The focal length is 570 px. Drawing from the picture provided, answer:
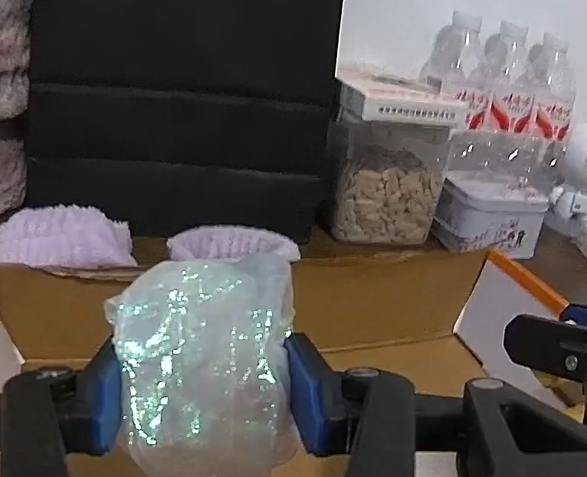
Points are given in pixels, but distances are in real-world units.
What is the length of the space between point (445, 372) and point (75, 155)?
332 mm

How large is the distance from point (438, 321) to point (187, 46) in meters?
0.28

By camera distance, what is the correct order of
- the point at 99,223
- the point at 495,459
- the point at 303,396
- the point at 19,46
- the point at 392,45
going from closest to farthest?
the point at 495,459 < the point at 303,396 < the point at 99,223 < the point at 19,46 < the point at 392,45

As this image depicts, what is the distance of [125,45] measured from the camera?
0.42 meters

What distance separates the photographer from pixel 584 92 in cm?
63.3

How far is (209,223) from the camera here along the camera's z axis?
48.4cm

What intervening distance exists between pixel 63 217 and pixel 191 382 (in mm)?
247

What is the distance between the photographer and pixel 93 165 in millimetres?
449

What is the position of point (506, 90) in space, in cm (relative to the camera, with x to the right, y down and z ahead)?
(23.0, -15.2, 56.2)

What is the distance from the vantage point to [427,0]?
55.3 centimetres

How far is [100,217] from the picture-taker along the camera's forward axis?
348 millimetres

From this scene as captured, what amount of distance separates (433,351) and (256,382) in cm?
26.7

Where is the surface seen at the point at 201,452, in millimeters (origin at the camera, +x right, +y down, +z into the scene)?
(-21, 53, 132)

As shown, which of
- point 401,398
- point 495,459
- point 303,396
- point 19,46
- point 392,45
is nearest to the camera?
point 495,459

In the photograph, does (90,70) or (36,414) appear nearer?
(36,414)

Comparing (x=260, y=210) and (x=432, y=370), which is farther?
(x=260, y=210)

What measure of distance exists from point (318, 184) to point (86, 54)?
22.1 cm

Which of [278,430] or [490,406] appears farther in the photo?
[278,430]

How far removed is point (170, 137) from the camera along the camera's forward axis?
0.45 m

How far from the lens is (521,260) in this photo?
54.2 cm

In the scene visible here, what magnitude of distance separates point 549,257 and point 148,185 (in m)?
0.41

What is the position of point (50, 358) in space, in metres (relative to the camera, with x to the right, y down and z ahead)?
(-0.135, 0.070, 0.296)

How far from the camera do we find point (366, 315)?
1.171 ft
